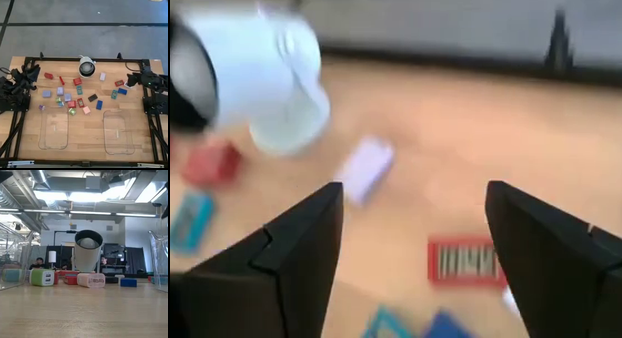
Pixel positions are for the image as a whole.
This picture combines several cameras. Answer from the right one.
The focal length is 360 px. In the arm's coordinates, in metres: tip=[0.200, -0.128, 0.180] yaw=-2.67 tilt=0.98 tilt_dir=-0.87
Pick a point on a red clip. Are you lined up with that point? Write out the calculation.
Red clip: pixel (466, 261)
Spot straight below the gripper: (488, 303)
Gap right in the image: about -0.011 m
Gap up in the image: about 0.031 m
Image right, in the arm's axes = (cos(yaw), sin(yaw)) = (cos(-2.67), sin(-2.67)) = (-0.891, -0.454)
Image up, in the arm's axes = (-sin(yaw), cos(yaw)) = (0.454, -0.891)
Move = gap right * image right + gap up * image up = -0.011 * (-0.891, -0.454) + 0.031 * (0.454, -0.891) = (0.024, -0.023) m
Goal = tip + move = (0.200, -0.128) + (0.024, -0.023) = (0.224, -0.151) m
Length of the move = sqrt(0.024^2 + (-0.023)^2) = 0.033 m
Lined up (within 0.02 m)? 0.033 >= 0.02, so no
